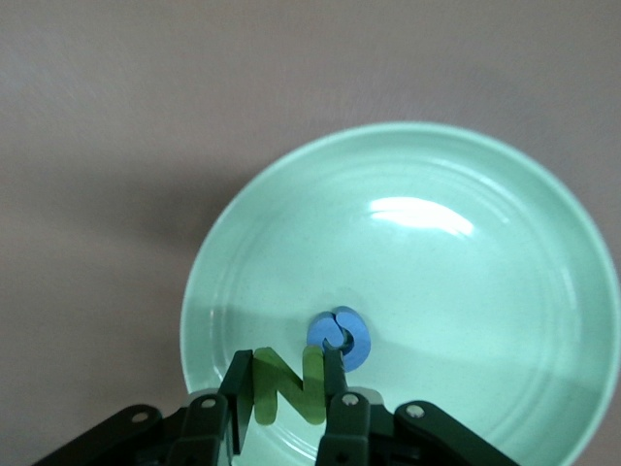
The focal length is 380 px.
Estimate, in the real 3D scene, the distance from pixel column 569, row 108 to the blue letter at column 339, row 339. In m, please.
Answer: Just about 0.157 metres.
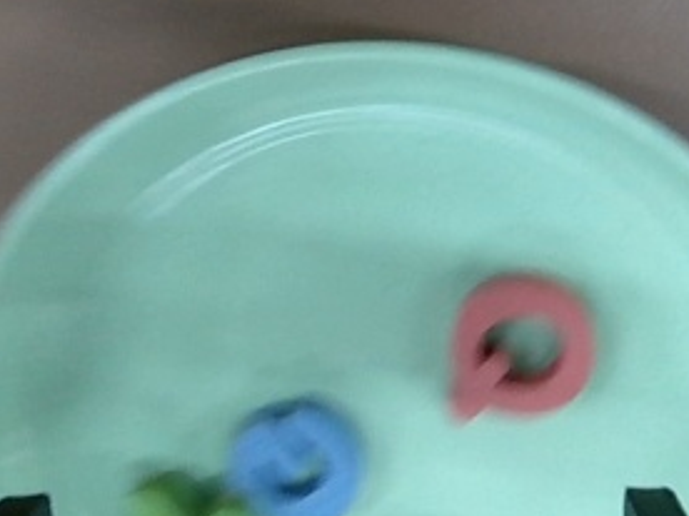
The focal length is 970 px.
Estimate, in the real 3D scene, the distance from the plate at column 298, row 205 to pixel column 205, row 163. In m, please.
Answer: Just about 0.023 metres.
